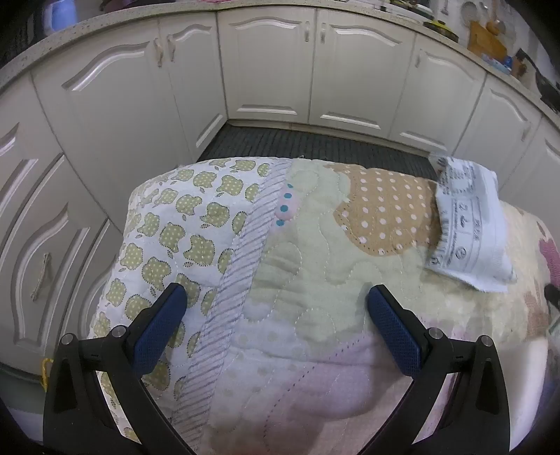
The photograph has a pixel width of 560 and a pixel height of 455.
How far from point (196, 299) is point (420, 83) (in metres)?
1.00

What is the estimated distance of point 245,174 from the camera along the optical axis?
0.401 ft

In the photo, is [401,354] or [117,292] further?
[117,292]

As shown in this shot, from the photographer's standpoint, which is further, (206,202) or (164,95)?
(164,95)

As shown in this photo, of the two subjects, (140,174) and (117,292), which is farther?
(140,174)

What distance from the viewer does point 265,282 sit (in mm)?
91

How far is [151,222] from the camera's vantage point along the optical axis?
109 mm

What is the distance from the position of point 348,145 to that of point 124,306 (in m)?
0.99

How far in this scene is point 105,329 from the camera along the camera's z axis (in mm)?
77

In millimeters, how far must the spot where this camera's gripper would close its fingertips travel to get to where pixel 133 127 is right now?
577

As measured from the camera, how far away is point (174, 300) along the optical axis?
8.1cm

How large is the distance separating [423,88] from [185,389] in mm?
1040

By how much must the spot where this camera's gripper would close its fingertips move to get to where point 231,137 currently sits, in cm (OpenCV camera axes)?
(-21.4, -46.2, 79.6)

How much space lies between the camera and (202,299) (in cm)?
8.9

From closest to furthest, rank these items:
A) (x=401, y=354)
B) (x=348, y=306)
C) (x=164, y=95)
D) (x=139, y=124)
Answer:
(x=401, y=354), (x=348, y=306), (x=139, y=124), (x=164, y=95)

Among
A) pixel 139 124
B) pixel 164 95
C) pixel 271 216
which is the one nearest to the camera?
pixel 271 216

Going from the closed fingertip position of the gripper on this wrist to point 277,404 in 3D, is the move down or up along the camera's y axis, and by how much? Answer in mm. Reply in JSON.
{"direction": "down", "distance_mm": 34}

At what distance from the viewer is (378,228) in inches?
4.02

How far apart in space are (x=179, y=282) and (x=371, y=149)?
0.99 m

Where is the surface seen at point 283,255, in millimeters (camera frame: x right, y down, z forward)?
(3, 12, 96)

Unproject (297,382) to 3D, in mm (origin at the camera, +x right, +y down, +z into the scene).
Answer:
(8, 60, 68)

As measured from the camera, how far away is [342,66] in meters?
0.62

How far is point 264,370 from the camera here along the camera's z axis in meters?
0.07

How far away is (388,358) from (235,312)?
0.225 feet

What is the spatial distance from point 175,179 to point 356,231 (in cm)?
11.3

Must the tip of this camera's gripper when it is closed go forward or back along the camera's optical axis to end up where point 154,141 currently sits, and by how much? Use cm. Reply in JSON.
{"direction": "forward", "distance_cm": 40.1}

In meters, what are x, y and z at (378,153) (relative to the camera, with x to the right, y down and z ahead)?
(0.459, -0.341, 0.860)
